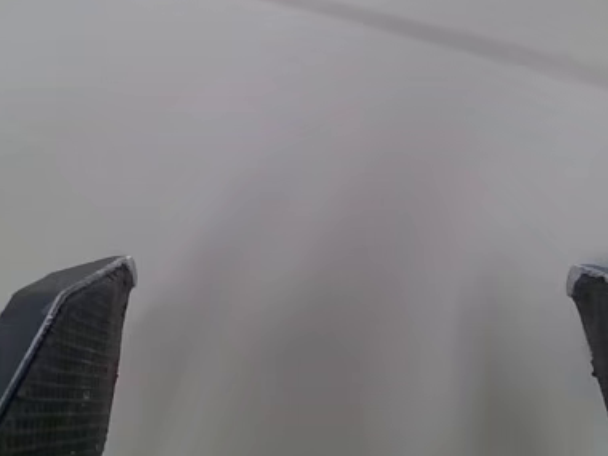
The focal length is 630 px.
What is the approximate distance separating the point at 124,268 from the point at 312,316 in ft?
0.194

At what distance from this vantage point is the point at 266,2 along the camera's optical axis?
0.222 meters

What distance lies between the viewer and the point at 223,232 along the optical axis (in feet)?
0.527

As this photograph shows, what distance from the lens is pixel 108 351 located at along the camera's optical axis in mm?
88

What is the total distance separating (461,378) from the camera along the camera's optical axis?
0.438ft

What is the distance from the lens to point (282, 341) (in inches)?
5.58

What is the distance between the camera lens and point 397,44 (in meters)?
0.207

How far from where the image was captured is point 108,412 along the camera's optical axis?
0.284ft

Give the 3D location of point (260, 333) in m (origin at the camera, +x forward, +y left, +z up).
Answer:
(0.142, 0.010, -0.024)

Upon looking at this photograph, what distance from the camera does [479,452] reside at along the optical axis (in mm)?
120

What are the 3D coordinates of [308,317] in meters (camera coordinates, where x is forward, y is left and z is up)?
(0.146, -0.001, -0.021)

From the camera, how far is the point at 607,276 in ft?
0.305

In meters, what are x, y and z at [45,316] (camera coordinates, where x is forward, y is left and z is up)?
(0.069, 0.029, -0.010)
